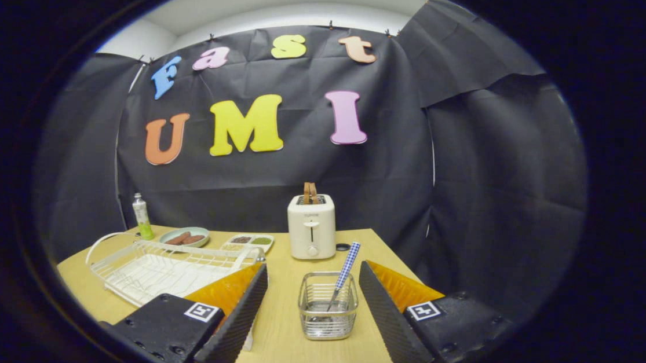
- range delta pixel [405, 127] minus pixel [294, 299]: 53.9 centimetres
- pixel [384, 214] depth from viewpoint: 82.8 centimetres
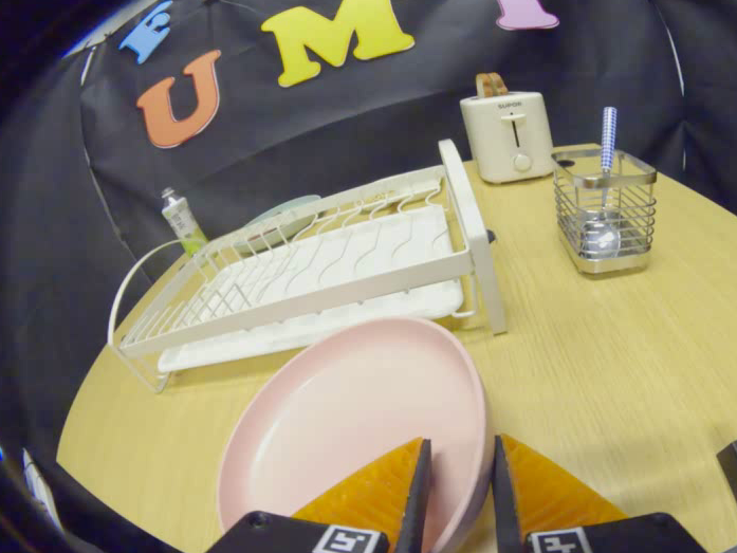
- range delta the rack at [311, 274] minus the basket at [606, 221]: 19.5 centimetres
- pixel [265, 145] depth from viewpoint: 82.0 centimetres
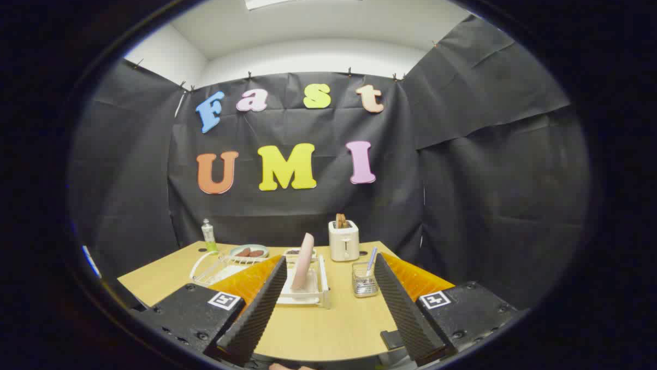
- the green bottle at [209, 236] depth from viewpoint: 69.6 centimetres
